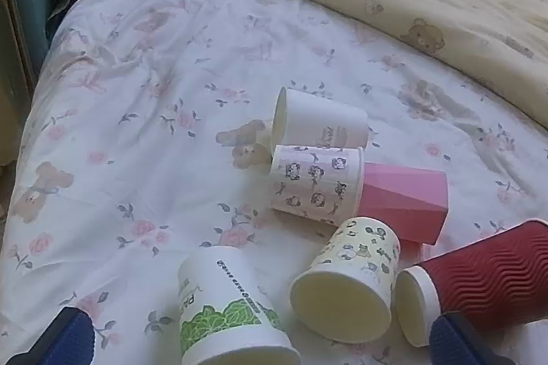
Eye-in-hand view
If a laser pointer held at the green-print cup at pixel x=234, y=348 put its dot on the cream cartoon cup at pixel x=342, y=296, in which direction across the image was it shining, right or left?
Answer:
right
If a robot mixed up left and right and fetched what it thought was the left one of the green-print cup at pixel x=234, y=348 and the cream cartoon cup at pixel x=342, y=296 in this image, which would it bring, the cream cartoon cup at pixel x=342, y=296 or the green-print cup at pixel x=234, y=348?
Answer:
the cream cartoon cup
